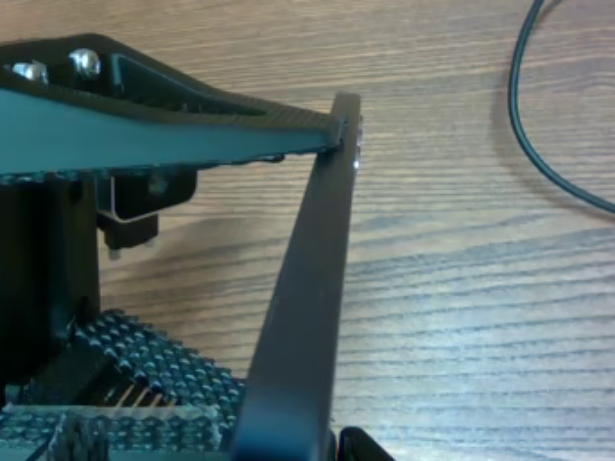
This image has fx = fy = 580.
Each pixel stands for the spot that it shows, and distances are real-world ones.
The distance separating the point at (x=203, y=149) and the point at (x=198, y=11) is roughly fourteen inches.
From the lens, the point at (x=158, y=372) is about seven inches away.
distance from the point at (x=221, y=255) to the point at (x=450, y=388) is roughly five inches
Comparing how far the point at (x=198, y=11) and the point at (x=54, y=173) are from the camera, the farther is the point at (x=198, y=11).
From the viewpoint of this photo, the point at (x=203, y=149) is four inches away.
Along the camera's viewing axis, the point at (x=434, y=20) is fifteen inches out.
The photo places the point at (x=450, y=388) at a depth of eleven inches.
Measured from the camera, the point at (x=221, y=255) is thirteen inches away.
